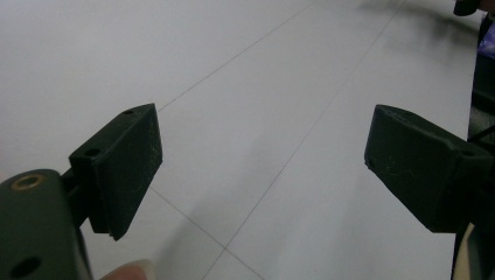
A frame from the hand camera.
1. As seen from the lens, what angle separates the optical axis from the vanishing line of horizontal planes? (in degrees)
52
